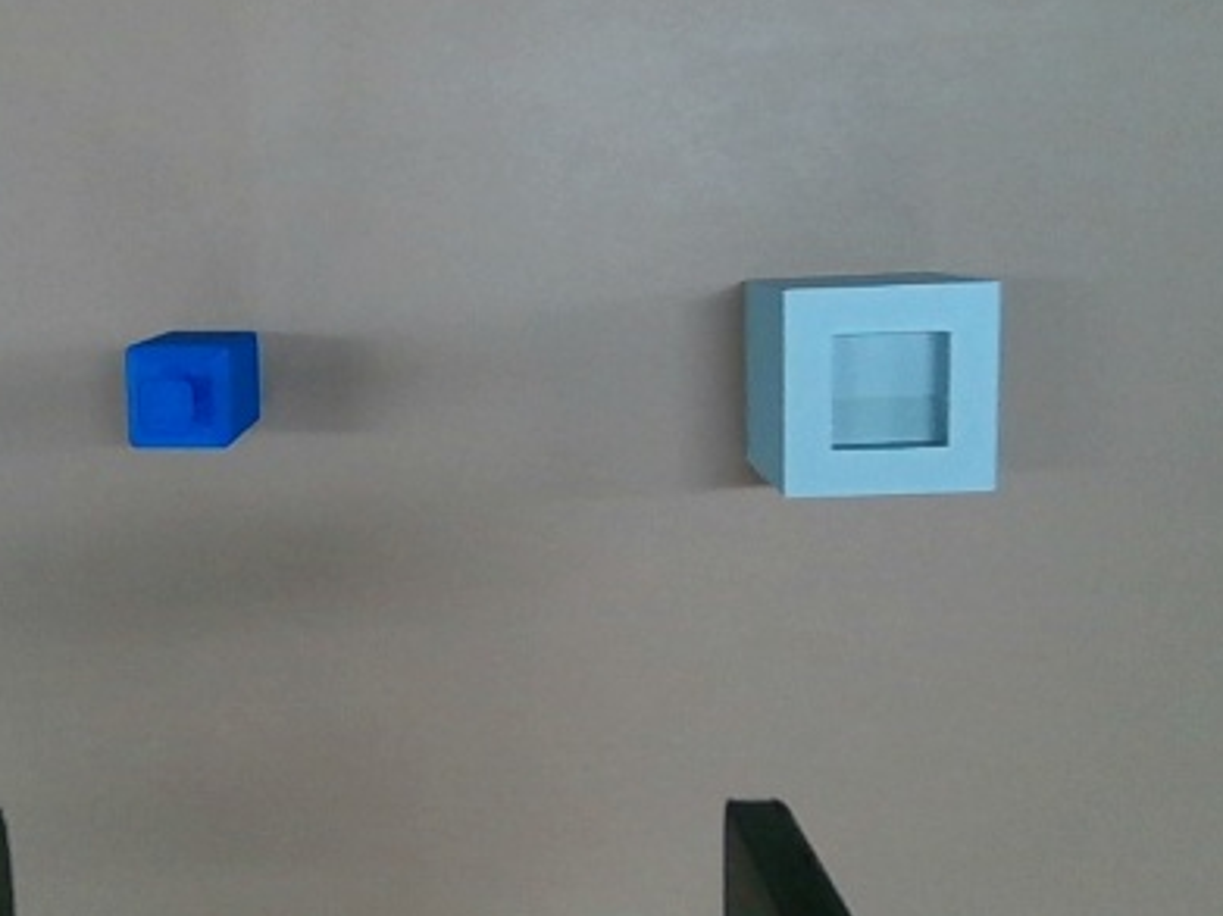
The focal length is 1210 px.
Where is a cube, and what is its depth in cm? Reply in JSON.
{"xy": [874, 389], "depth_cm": 52.2}
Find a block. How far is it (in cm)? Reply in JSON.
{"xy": [192, 389], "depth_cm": 52.6}
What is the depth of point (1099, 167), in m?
0.57
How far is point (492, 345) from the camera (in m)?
0.59
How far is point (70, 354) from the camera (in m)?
0.60
